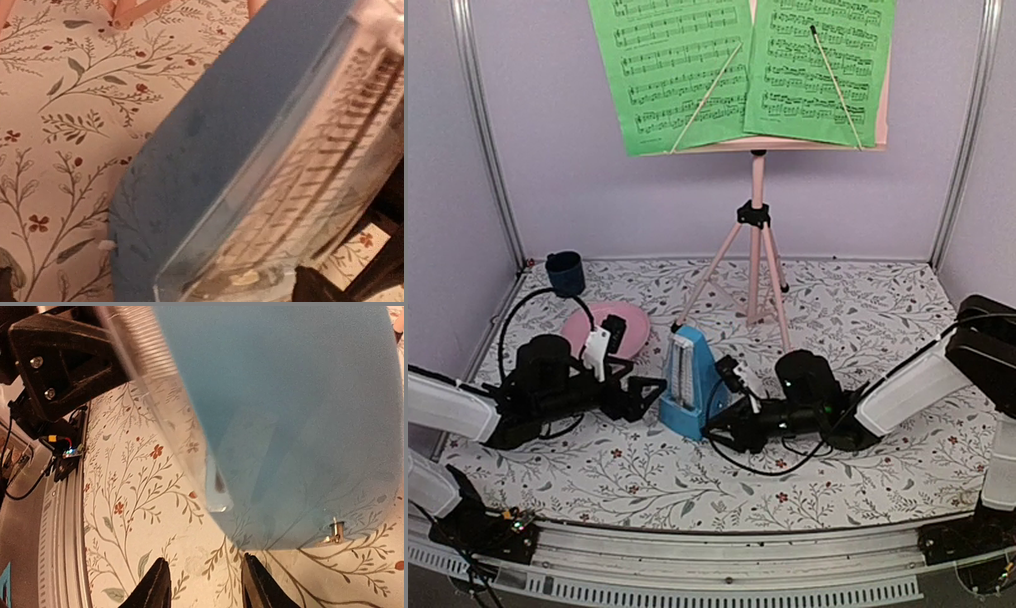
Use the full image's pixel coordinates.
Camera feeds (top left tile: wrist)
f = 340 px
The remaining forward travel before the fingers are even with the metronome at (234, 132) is 0.027 meters.
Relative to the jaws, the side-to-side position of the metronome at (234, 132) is 0.025 meters right.
